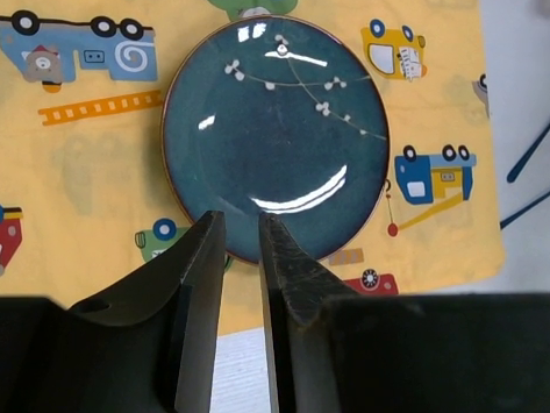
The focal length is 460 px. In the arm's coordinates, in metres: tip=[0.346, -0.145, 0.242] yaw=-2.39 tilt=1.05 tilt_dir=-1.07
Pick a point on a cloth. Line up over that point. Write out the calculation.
Cloth: pixel (45, 13)
Going straight down, the gripper lands at: (136, 219)
Offset right in the image ≈ -0.072 m
Offset up in the image ≈ 0.155 m
Image right, in the arm's axes = (cos(yaw), sin(yaw)) = (cos(-2.39), sin(-2.39)) = (-0.731, -0.683)
Image up, in the arm's axes = (-sin(yaw), cos(yaw)) = (0.683, -0.731)
Move = offset right × image right + offset up × image up = -0.072 × (-0.731, -0.683) + 0.155 × (0.683, -0.731) = (0.158, -0.064) m
New position = tip + move = (0.346, -0.145) + (0.158, -0.064) = (0.504, -0.209) m
Distance to move = √(0.158² + (-0.064)²) = 0.170 m
Lined up before the move (within 0.02 m)? 0.170 ≥ 0.02, so no
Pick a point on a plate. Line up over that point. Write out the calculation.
Plate: pixel (275, 120)
Going straight down, the gripper lands at: (136, 219)
Offset right in the image ≈ 0.116 m
Offset up in the image ≈ 0.087 m
Image right, in the arm's axes = (cos(yaw), sin(yaw)) = (cos(-2.39), sin(-2.39)) = (-0.731, -0.683)
Image up, in the arm's axes = (-sin(yaw), cos(yaw)) = (0.683, -0.731)
Move = offset right × image right + offset up × image up = 0.116 × (-0.731, -0.683) + 0.087 × (0.683, -0.731) = (-0.025, -0.143) m
New position = tip + move = (0.346, -0.145) + (-0.025, -0.143) = (0.321, -0.288) m
Distance to move = √((-0.025)² + (-0.143)²) = 0.145 m
Lined up before the move (within 0.02 m)? 0.145 ≥ 0.02, so no
